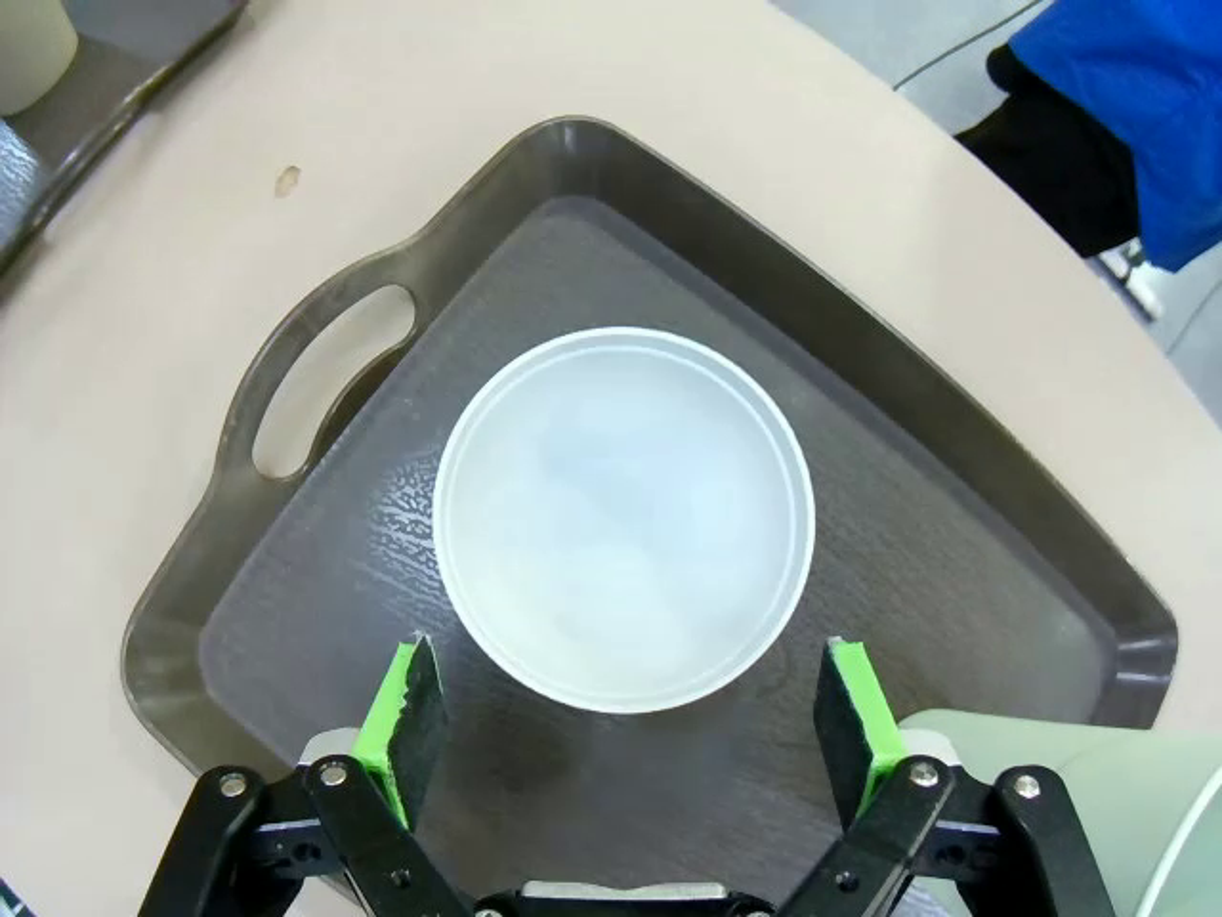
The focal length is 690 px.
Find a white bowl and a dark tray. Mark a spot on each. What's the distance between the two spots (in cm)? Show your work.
White bowl: at (625, 501), depth ≈ 24.5 cm
Dark tray: at (986, 597), depth ≈ 26.7 cm
Gap across the image ≈ 16.1 cm
Depth gap = 26.7 − 24.5 = 2.2 cm
Straight-line distance = √(gap across the image² + depth gap²) = √(16.1² + 2.2²) = 16.2 cm
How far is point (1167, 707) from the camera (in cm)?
27.9
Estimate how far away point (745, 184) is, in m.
0.287
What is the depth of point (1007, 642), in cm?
26.6
